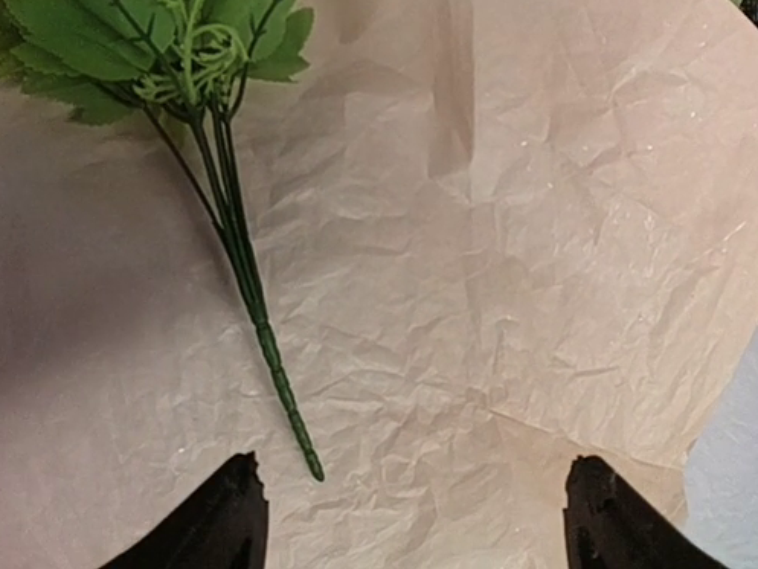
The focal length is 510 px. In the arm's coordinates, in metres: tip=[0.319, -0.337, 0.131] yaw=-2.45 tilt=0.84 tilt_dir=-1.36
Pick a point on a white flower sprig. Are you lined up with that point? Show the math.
White flower sprig: pixel (139, 6)
Where the gripper would land, going straight down: (284, 424)
Error right in the image ≈ -0.077 m
Error up in the image ≈ 0.135 m
Image right, in the arm's axes = (cos(yaw), sin(yaw)) = (cos(-2.45), sin(-2.45)) = (-0.770, -0.638)
Image up, in the arm's axes = (-sin(yaw), cos(yaw)) = (0.638, -0.770)
Move = error right × image right + error up × image up = -0.077 × (-0.770, -0.638) + 0.135 × (0.638, -0.770) = (0.145, -0.055) m
New position = tip + move = (0.319, -0.337) + (0.145, -0.055) = (0.464, -0.392) m
Length of the move = √(0.145² + (-0.055)²) = 0.155 m
Lined up (within 0.02 m)? 0.155 ≥ 0.02, so no
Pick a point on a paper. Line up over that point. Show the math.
Paper: pixel (551, 220)
Where the gripper would land, going straight down: (284, 424)
Error right in the image ≈ 0.131 m
Error up in the image ≈ 0.100 m
Image right, in the arm's axes = (cos(yaw), sin(yaw)) = (cos(-2.45), sin(-2.45)) = (-0.770, -0.638)
Image up, in the arm's axes = (-sin(yaw), cos(yaw)) = (0.638, -0.770)
Move = error right × image right + error up × image up = 0.131 × (-0.770, -0.638) + 0.100 × (0.638, -0.770) = (-0.037, -0.161) m
New position = tip + move = (0.319, -0.337) + (-0.037, -0.161) = (0.282, -0.498) m
Length of the move = √((-0.037)² + (-0.161)²) = 0.165 m
Already lined up (within 0.02 m)? 0.165 ≥ 0.02, so no
